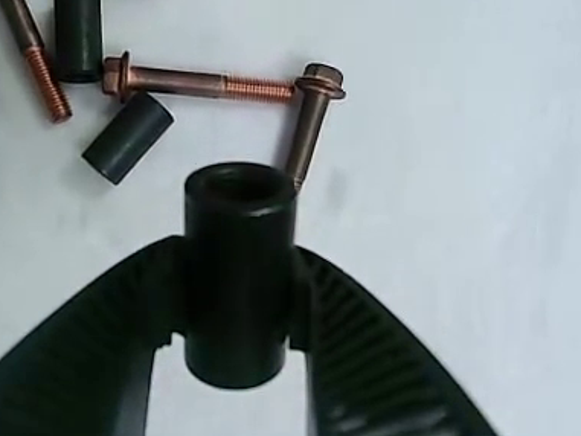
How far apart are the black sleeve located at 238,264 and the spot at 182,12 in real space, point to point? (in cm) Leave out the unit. 17.3
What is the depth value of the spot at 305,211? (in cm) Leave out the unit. 26.5
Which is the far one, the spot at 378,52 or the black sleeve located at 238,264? spot at 378,52
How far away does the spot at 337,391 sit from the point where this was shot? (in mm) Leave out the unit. 96
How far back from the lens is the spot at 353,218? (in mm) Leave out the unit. 268
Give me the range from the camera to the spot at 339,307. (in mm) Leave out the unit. 118
